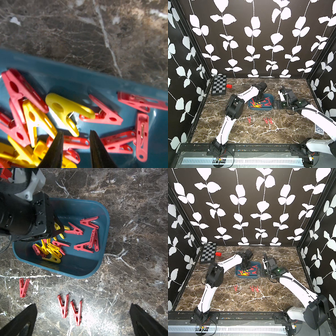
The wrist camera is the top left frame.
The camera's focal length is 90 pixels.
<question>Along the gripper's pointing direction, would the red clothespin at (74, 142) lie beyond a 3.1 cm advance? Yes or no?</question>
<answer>No</answer>
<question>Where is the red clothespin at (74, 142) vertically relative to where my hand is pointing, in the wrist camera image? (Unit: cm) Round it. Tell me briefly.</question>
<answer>Jog 3 cm down.</answer>
